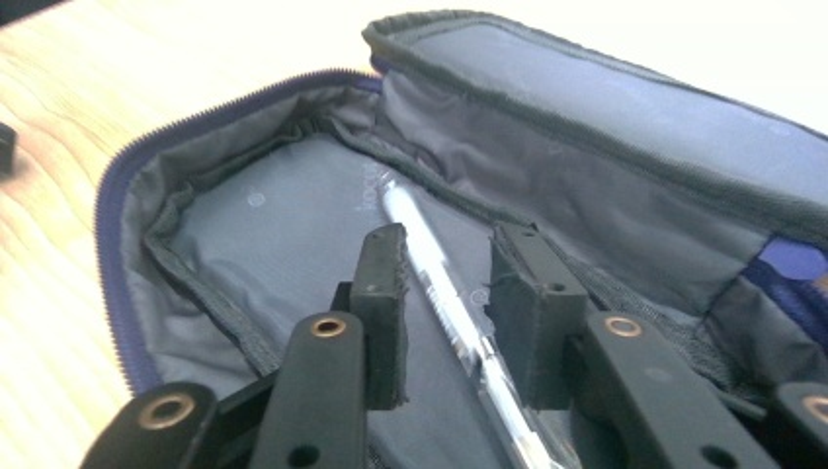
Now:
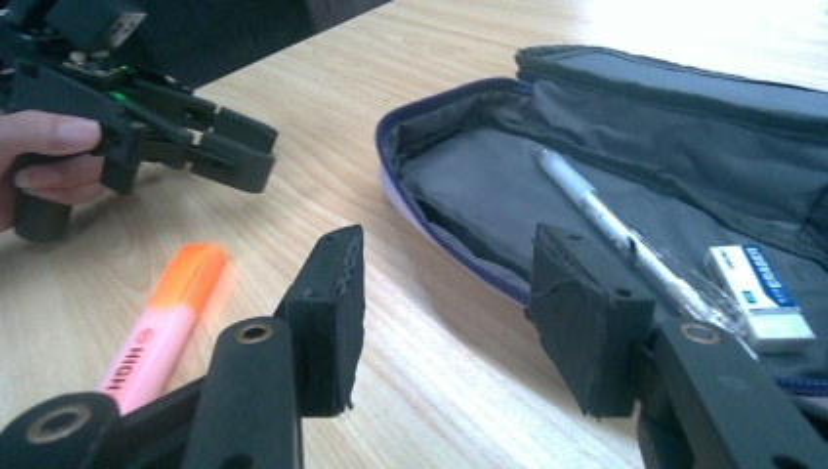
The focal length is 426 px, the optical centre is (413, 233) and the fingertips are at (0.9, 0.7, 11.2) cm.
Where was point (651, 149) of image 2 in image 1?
[526, 185]
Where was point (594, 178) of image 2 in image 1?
[449, 236]
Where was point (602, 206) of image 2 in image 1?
[450, 287]
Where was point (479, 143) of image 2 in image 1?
[304, 166]
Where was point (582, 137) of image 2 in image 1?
[443, 159]
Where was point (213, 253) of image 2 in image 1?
out of view
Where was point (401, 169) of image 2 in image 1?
[178, 215]
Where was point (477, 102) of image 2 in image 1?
[301, 104]
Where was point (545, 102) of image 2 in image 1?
[397, 105]
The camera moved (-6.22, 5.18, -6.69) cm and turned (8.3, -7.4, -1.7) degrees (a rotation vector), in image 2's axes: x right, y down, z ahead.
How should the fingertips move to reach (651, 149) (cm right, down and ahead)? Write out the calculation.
Same point in image 1: (526, 185)
Lens distortion: small
With the camera's turn undone = (526, 185) rotated by (-8.3, 7.4, 1.7) degrees = (587, 251)
Parallax in y = 251 - 149 = 102 px
Pixels from centre = 251 - 233 = 18 px
Depth = (focal length × move down - pixels from centre × move ahead) / parallax = (426 × 5.18 - 18 × (-6.69)) / 102 = (2206.68 - (-120.42)) / 102 = 2327.1 / 102 = 22.8 cm
Right of the camera ≈ 12.9 cm
Down from the camera ≈ -4.6 cm
Offset = (right, down, depth) - fingertips = (12.9, -4.6, 22.8) - (0.9, 0.7, 11.2) = (12.0, -5.3, 11.6) cm
Between the fingers? no
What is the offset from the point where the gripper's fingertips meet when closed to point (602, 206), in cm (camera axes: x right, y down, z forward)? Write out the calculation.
Same point in image 1: (450, 287)
Lens distortion: small
With the camera's turn undone = (450, 287) rotated by (-8.3, 7.4, 1.7) degrees = (506, 355)
Parallax in y = 355 - 206 = 149 px
Pixels from centre = 355 - 233 = 122 px
Depth = (focal length × move down - pixels from centre × move ahead) / parallax = (426 × 5.18 - 122 × (-6.69)) / 149 = (2206.68 - (-816.18)) / 149 = 3022.86 / 149 = 20.3 cm
Right of the camera = (x - centre x) × depth / focal length = (602 - 413) × 20.3 / 426 = 9.0 cm
Down from the camera = (y - centre y) × depth / focal length = (206 - 233) × 20.3 / 426 = -1.3 cm
Offset = (right, down, depth) - fingertips = (9.0, -1.3, 20.3) - (0.9, 0.7, 11.2) = (8.1, -2.0, 9.1) cm
Between the fingers? no
